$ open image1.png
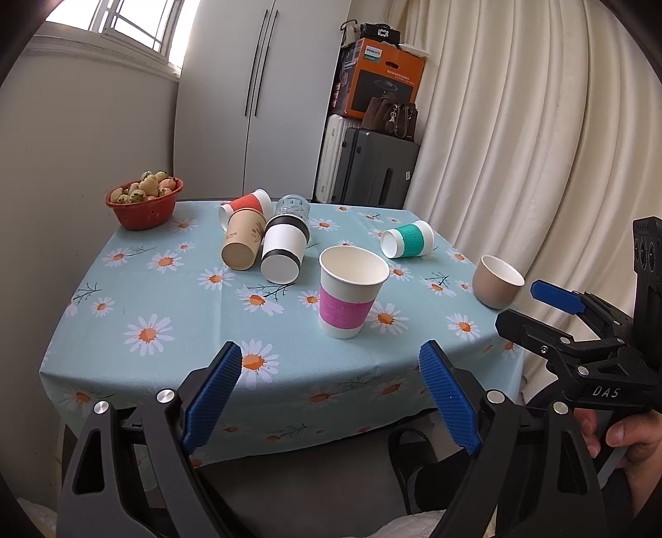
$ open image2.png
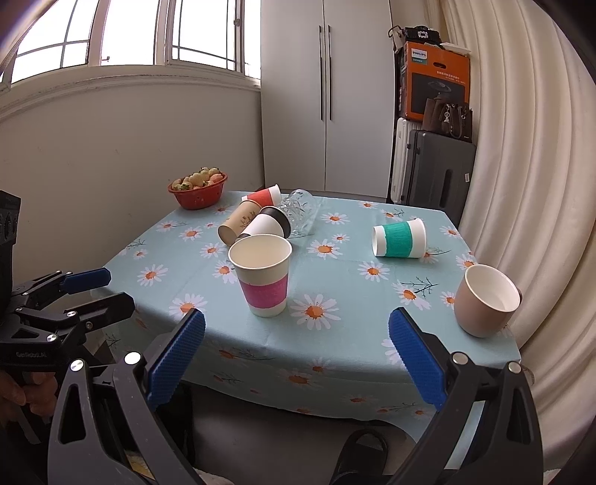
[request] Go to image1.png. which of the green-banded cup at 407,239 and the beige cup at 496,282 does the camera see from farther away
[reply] The green-banded cup, I'd say.
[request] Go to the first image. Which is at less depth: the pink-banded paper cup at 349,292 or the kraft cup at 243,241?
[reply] That's the pink-banded paper cup.
